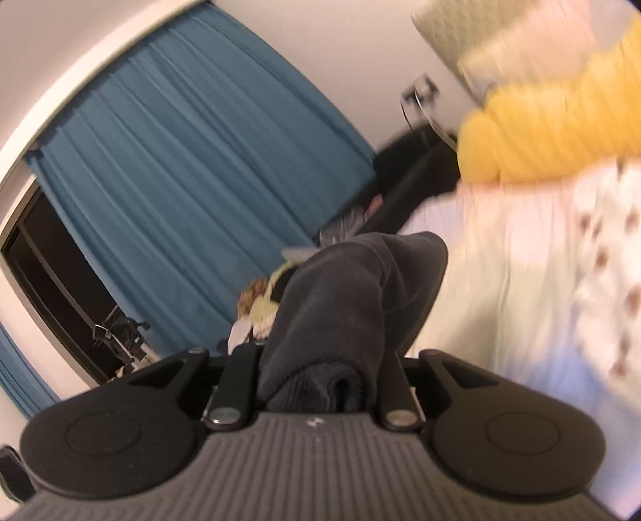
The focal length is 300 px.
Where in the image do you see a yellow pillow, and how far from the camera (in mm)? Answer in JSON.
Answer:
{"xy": [553, 128], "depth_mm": 363}

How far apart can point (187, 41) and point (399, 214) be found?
1.70 metres

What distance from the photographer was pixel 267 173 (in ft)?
5.20

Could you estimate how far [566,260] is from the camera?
24.8 centimetres

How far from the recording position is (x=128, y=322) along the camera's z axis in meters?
1.09

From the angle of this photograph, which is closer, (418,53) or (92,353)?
(418,53)

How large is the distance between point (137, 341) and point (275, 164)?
1.17 meters

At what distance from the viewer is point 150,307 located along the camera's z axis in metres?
1.43

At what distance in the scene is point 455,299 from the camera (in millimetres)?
379

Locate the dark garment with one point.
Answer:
[341,305]

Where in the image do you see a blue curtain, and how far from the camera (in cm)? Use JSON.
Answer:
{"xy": [192, 160], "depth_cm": 147.4}

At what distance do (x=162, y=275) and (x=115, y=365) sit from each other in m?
0.78

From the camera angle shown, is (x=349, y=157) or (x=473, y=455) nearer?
(x=473, y=455)

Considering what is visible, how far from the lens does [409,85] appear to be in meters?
1.09

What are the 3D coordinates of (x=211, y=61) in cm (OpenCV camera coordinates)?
(-63.8, -121.1, 144.6)

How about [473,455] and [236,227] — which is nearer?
[473,455]

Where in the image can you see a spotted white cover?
(593,249)

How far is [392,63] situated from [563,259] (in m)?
1.15

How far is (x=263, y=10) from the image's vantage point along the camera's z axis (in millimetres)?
1245

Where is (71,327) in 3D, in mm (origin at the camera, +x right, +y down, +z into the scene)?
(-1638, 449, 1463)

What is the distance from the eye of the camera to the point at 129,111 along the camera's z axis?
1.35 meters
